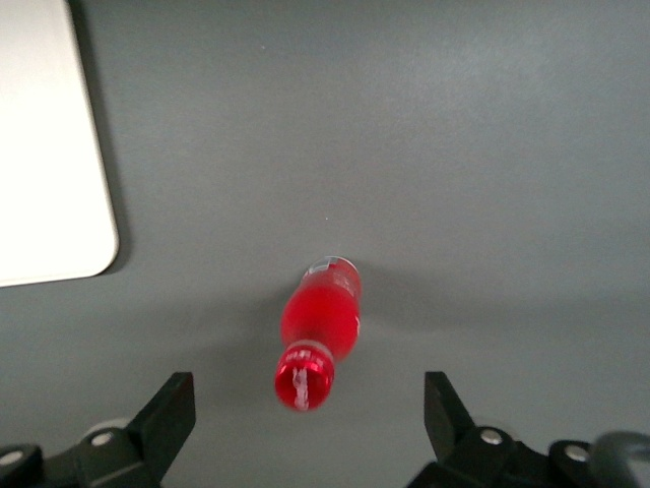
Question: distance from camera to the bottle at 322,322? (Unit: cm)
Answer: ~22.1 cm

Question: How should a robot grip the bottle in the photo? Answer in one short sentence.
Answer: Close the fingers gently around the middle of its body so that it isn't crushed.

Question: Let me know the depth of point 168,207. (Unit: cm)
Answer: ~35.0 cm

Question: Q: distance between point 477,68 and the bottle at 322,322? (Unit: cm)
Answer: ~24.8 cm

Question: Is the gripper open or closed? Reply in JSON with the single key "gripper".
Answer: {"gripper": "open"}

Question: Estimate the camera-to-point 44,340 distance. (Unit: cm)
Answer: ~37.6 cm

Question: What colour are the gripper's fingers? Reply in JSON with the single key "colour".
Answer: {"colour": "black"}

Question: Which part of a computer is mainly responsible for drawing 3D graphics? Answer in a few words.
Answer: The graphics card (GPU)

